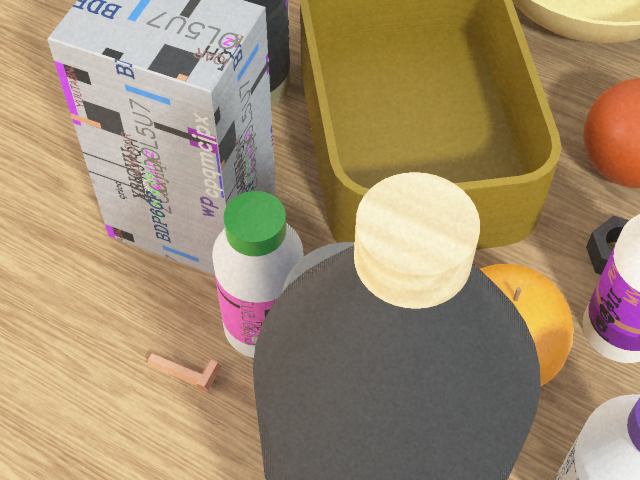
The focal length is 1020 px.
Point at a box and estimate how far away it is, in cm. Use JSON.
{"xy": [169, 115], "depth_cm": 48.3}
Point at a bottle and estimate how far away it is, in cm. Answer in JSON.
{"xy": [397, 352], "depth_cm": 26.2}
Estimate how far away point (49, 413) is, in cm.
55.2
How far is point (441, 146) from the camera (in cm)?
64.9
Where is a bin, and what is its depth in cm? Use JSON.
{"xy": [428, 106], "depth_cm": 66.7}
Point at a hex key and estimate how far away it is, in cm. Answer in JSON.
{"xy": [186, 372], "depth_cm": 55.8}
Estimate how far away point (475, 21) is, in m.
0.690
